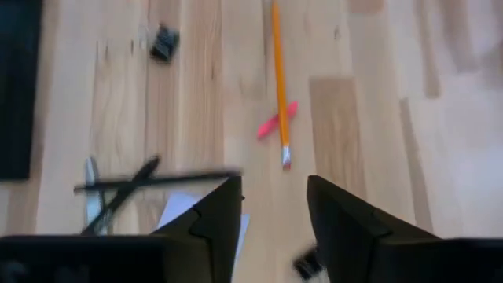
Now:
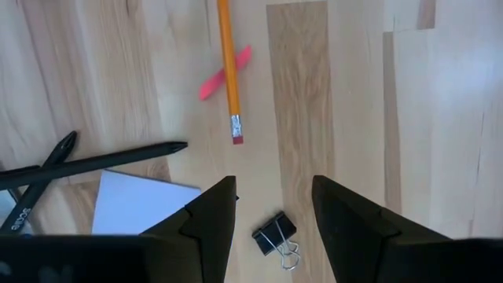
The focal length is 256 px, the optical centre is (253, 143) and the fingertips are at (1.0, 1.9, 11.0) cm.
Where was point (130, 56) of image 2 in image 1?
[208, 108]
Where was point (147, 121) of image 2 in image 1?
[213, 154]
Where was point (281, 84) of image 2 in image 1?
[320, 133]
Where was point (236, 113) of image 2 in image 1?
[287, 144]
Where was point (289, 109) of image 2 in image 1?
[326, 152]
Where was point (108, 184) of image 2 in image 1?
[173, 203]
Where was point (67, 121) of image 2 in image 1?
[154, 150]
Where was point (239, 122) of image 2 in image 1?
[288, 152]
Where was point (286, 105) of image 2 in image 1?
[324, 149]
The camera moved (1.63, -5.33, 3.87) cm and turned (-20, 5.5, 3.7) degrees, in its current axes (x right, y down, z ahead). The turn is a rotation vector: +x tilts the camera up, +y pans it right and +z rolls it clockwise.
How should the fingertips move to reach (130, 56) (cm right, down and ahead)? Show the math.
Same point in image 1: (208, 108)
Lens distortion: small
Without the rotation = (208, 108) rotated by (20, -5.5, -3.7) degrees = (169, 10)
Shift in y = 10 − 56 = -46 px
Pixels from centre = 10 − 143 = -133 px
Depth = (focal length × move down − pixels from centre × move ahead) ÷ shift = (256 × (-5.33) − (-133) × 3.87) ÷ (-46) = (-1364.48 − (-514.71)) ÷ (-46) = -849.77 ÷ (-46) = 18.5 cm
Right of the camera ≈ -9.0 cm
Down from the camera ≈ -6.3 cm
From the fingertips = (right, down, depth) − fingertips = (-9.0, -6.3, 18.5) − (1.0, 1.9, 11.0) = (-10.0, -8.2, 7.5) cm
Is that point where the fingertips would close? no
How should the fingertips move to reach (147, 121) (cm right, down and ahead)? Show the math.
Same point in image 1: (213, 154)
Lens distortion: small
Without the rotation = (213, 154) rotated by (20, -5.5, -3.7) degrees = (182, 65)
Shift in y = 65 − 121 = -56 px
Pixels from centre = 65 − 143 = -78 px
Depth = (focal length × move down − pixels from centre × move ahead) ÷ shift = (256 × (-5.33) − (-78) × 3.87) ÷ (-56) = (-1364.48 − (-301.86)) ÷ (-56) = -1062.62 ÷ (-56) = 19.0 cm
Right of the camera = (x − centre x) × depth ÷ focal length = (147 − 253) × 19.0 ÷ 256 = -7.9 cm
Down from the camera = (y − centre y) × depth ÷ focal length = (121 − 143) × 19.0 ÷ 256 = -1.6 cm
From the fingertips = (right, down, depth) − fingertips = (-7.9, -1.6, 19.0) − (1.0, 1.9, 11.0) = (-8.9, -3.5, 8.0) cm
Is that point where the fingertips would close? no
